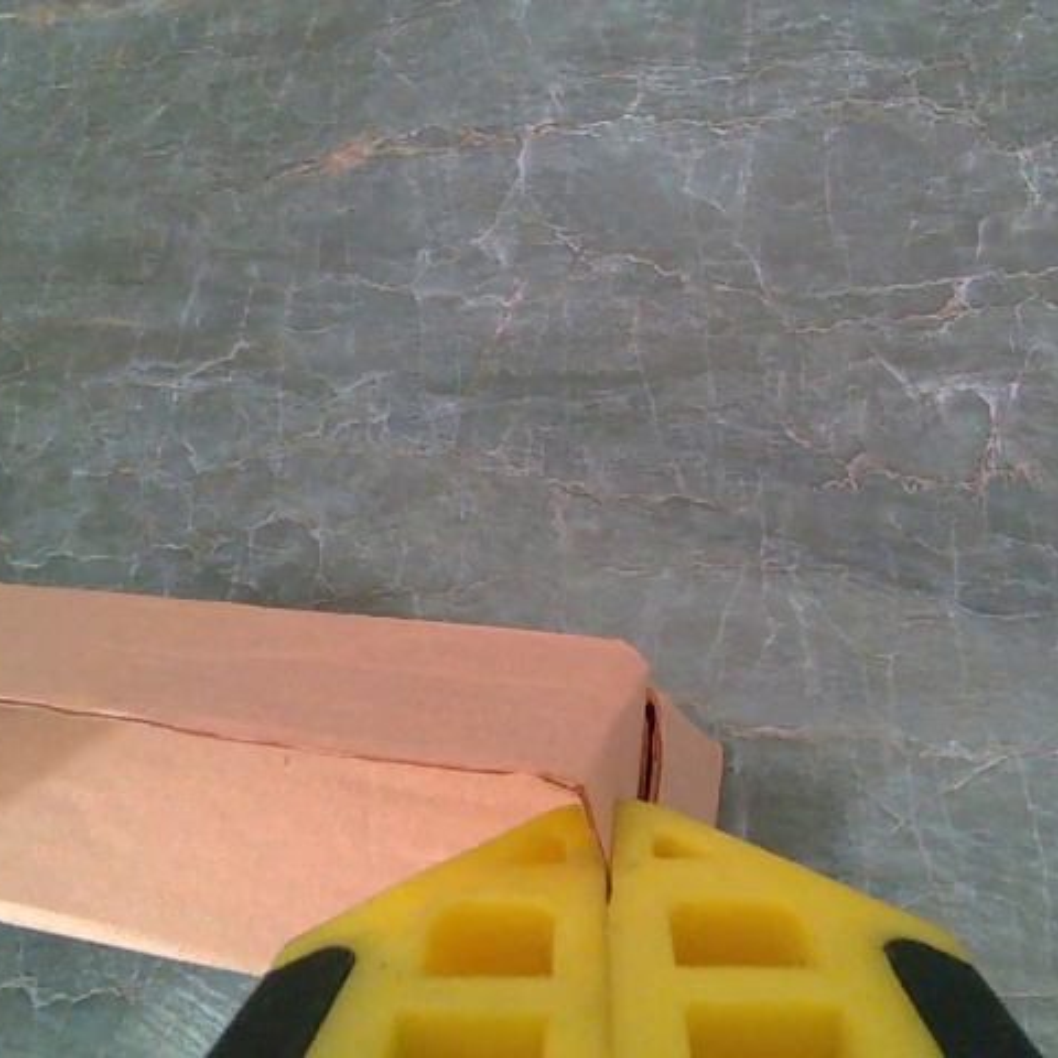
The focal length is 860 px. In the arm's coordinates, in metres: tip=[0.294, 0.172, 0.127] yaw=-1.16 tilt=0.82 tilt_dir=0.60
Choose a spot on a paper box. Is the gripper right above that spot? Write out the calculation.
Paper box: pixel (184, 781)
Going straight down, the gripper lands at: (710, 839)
Error right in the image ≈ -0.058 m
Error up in the image ≈ 0.007 m
Image right, in the arm's axes = (cos(yaw), sin(yaw)) = (cos(-1.16), sin(-1.16)) = (0.399, -0.917)
Image up, in the arm's axes = (-sin(yaw), cos(yaw)) = (0.917, 0.399)
Move = error right * image right + error up * image up = -0.058 * (0.399, -0.917) + 0.007 * (0.917, 0.399) = (-0.017, 0.056) m
Goal = tip + move = (0.294, 0.172) + (-0.017, 0.056) = (0.277, 0.228) m
Length of the move = sqrt((-0.017)^2 + 0.056^2) = 0.059 m
Lined up (within 0.02 m)? 0.059 >= 0.02, so no
